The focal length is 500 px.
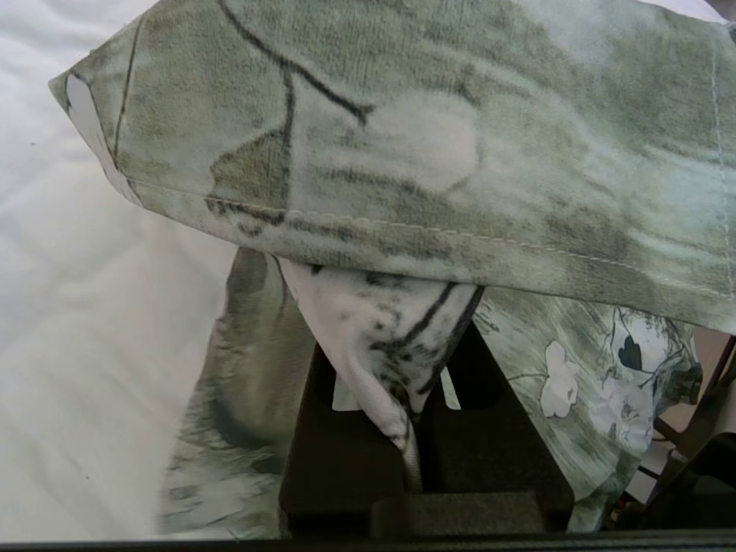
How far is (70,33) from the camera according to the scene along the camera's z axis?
297mm

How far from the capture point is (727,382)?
378mm

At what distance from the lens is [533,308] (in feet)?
1.136

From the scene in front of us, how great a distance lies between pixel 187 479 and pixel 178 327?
3.38 inches

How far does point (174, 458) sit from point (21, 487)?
0.075 m

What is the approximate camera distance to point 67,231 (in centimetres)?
28.9

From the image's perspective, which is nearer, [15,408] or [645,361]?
[15,408]

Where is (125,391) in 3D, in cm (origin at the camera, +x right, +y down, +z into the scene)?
(-13.8, 6.6, 27.4)

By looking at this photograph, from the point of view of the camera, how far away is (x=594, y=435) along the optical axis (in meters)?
0.334

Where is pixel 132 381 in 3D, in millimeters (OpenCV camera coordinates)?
(-135, 60, 276)

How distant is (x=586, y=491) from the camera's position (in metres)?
0.314

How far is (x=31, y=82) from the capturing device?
11.30 inches

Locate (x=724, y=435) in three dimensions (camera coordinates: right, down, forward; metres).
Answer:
(0.248, 0.111, 0.358)

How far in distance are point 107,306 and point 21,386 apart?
0.203 ft

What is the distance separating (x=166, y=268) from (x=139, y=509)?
137mm

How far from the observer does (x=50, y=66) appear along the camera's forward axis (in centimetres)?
28.7

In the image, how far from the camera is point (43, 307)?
0.914 feet

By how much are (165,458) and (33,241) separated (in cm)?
15.1

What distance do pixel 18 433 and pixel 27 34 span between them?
0.232 meters
